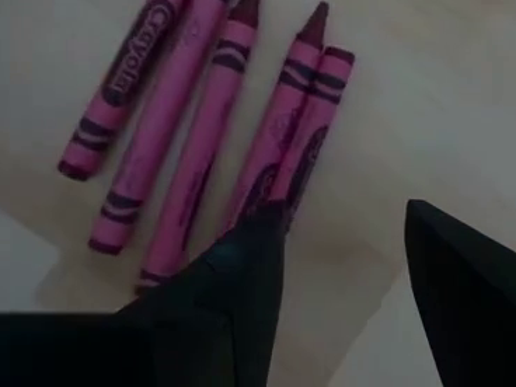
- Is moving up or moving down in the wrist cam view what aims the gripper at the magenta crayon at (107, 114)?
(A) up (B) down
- A
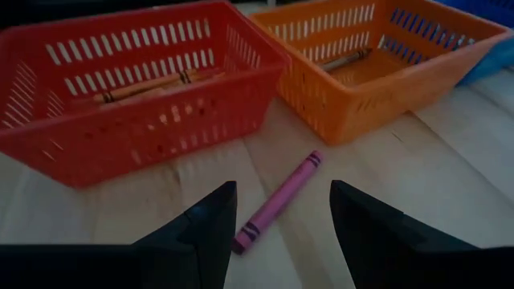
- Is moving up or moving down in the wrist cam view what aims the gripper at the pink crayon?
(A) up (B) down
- B
